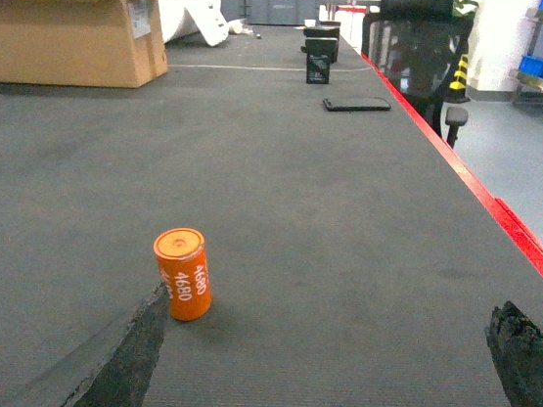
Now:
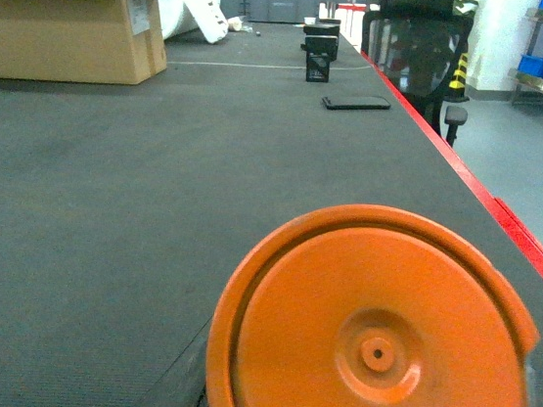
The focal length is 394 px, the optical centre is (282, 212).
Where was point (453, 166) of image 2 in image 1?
[454, 167]
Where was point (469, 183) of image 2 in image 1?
[469, 184]
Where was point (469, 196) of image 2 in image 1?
[469, 196]
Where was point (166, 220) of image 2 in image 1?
[167, 222]
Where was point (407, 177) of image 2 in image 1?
[407, 178]
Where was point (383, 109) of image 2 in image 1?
[383, 110]
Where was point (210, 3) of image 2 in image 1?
[211, 6]
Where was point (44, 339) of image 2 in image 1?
[46, 342]
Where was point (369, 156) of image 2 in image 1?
[369, 157]
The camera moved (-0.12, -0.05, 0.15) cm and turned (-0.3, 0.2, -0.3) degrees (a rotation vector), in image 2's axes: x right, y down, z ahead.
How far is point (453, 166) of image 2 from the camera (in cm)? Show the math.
Match in image 1: (454, 167)
Lens distortion: small
Without the rotation = (454, 167) rotated by (0.3, -0.2, 0.3) degrees = (453, 166)
Disparity in x = 453 - 453 = 0 px, too small to triangulate
Depth by eye ≈ 73.3 cm
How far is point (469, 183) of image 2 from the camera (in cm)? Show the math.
Match in image 1: (469, 184)
Lens distortion: small
Without the rotation = (469, 184) rotated by (0.3, -0.2, 0.3) degrees = (468, 183)
Disparity in x = 468 - 469 = -1 px, too small to triangulate
Depth by eye ≈ 67.3 cm
